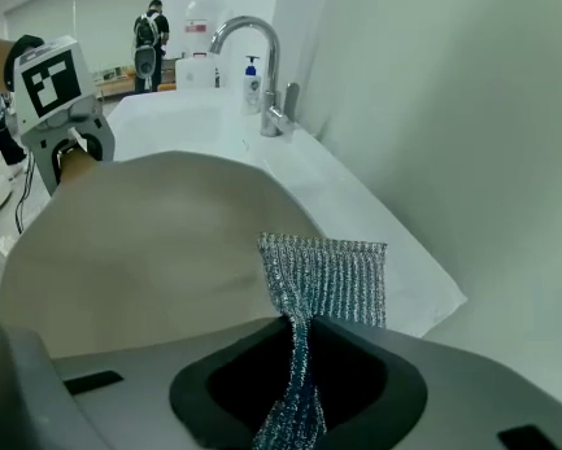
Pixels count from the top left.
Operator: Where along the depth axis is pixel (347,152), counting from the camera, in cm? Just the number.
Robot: 49.0
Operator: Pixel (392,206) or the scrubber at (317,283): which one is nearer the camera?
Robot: scrubber at (317,283)
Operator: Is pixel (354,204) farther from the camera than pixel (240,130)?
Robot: no
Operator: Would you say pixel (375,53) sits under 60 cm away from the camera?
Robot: yes
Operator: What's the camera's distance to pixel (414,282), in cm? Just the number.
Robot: 21.2
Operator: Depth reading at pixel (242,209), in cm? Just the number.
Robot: 24.1
